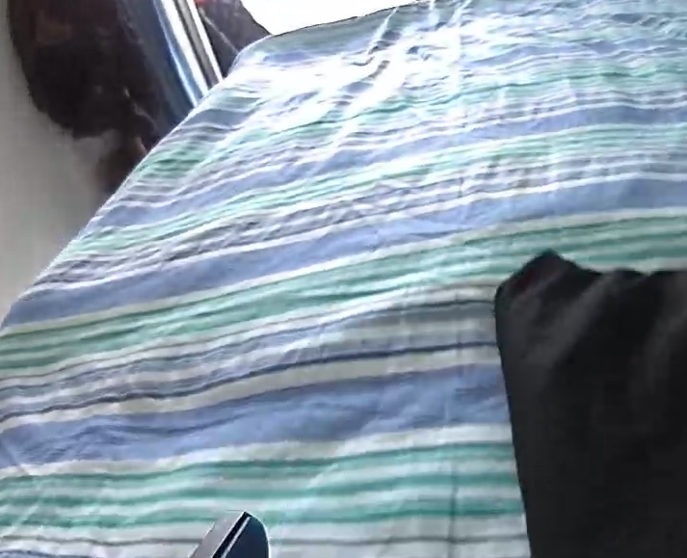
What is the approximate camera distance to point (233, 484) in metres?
0.367

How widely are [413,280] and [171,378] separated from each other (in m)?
0.220

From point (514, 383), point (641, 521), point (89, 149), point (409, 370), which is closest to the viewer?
point (641, 521)

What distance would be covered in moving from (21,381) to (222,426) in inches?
12.26

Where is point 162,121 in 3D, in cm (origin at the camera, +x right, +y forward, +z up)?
(-80.2, 244.8, 67.8)

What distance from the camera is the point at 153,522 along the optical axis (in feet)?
1.188

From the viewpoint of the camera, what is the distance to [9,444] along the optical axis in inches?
19.67

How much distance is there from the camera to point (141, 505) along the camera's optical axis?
37.9cm

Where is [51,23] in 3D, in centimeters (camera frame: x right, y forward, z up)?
(-128.4, 214.6, 108.0)

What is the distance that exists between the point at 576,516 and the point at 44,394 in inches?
20.19

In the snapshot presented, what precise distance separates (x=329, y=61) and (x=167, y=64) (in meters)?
1.420

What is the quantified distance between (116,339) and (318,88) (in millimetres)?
653

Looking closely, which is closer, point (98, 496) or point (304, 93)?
point (98, 496)

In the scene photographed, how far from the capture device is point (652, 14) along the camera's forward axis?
1.011 metres

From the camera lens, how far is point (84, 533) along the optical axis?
1.225 feet

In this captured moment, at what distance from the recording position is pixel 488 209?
0.539 m

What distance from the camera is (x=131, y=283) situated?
2.112 feet

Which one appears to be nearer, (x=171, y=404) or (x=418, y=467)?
(x=418, y=467)

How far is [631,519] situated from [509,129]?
0.552 metres

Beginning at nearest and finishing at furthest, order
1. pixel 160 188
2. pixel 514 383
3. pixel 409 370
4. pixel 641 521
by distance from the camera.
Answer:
pixel 641 521, pixel 514 383, pixel 409 370, pixel 160 188

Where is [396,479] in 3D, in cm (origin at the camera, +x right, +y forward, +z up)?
(2.8, 32.6, -11.3)

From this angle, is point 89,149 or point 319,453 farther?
point 89,149

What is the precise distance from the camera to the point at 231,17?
8.812 ft
